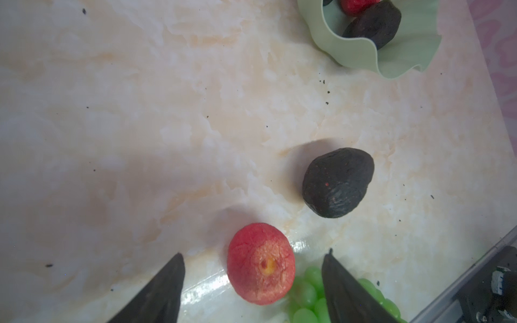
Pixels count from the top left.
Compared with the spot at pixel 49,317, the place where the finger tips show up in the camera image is higher.
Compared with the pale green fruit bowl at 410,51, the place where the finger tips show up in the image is lower.
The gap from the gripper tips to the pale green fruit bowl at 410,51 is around 31 cm.
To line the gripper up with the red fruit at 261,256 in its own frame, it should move 1 cm right and 3 cm down.
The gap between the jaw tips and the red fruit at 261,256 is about 4 cm.
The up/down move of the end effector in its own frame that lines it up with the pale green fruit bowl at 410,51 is 10 cm up.
